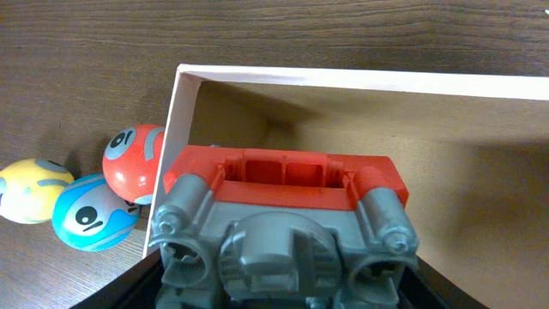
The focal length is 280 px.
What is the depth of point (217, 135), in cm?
14.8
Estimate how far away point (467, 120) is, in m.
0.112
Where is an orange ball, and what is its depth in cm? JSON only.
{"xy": [134, 148], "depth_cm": 18.8}
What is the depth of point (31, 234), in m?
0.297
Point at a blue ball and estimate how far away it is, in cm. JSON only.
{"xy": [94, 218], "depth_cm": 20.0}
